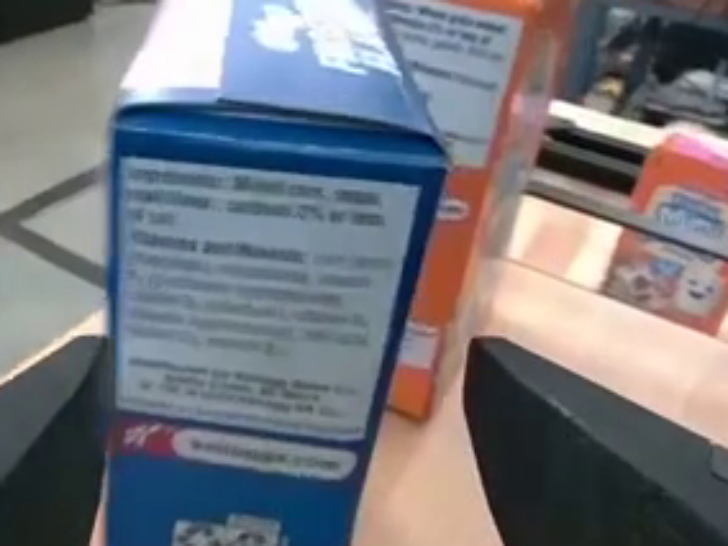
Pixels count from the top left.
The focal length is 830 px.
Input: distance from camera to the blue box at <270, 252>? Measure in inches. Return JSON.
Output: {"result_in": 4.3}
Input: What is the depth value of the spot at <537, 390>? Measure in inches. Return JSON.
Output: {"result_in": 3.6}
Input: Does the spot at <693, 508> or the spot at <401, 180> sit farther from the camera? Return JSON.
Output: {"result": "spot at <401, 180>"}
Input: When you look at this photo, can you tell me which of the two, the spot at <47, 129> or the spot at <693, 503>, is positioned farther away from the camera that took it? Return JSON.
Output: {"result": "spot at <47, 129>"}
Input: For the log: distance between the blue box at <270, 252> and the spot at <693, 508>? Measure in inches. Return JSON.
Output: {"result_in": 2.3}
